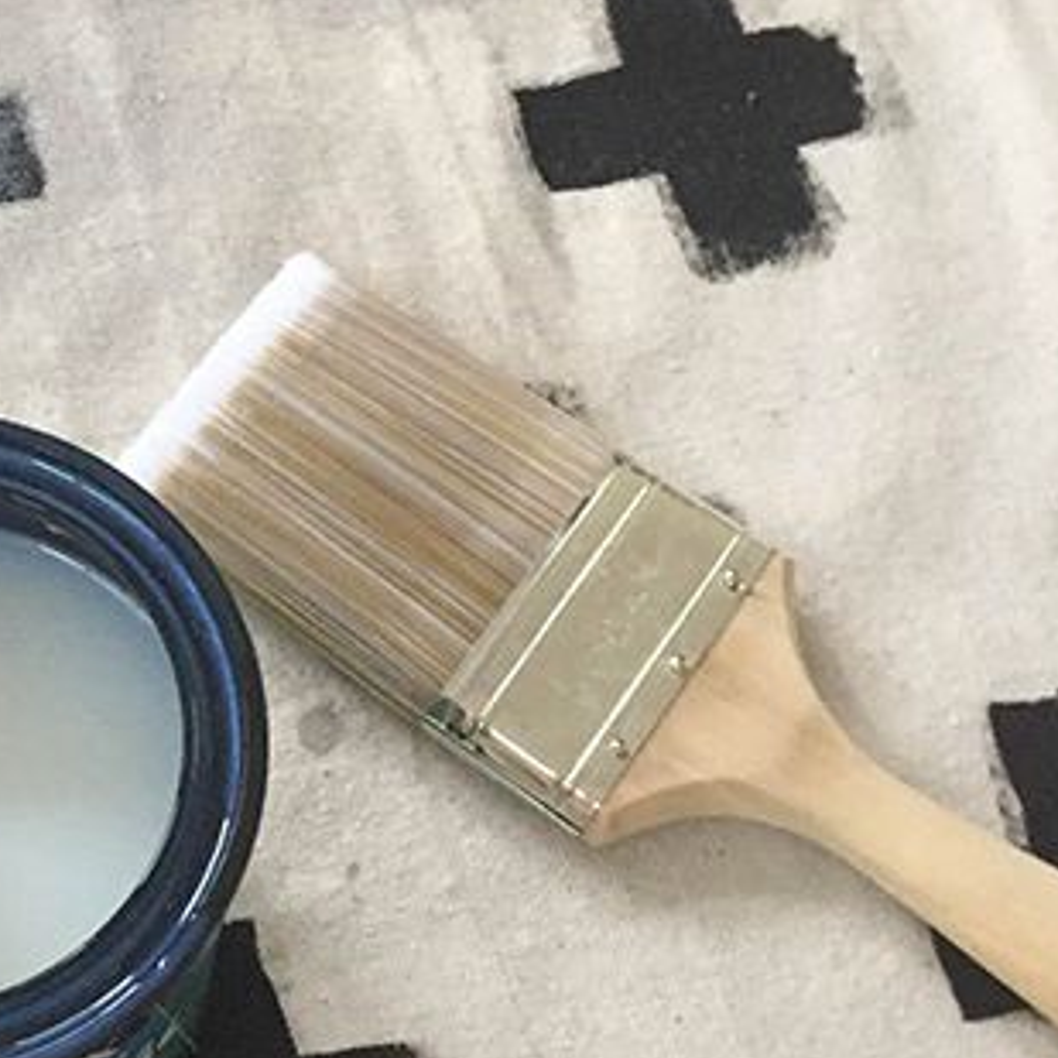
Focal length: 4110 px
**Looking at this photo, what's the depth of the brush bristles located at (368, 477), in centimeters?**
73.1

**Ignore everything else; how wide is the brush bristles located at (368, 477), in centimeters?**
6.8

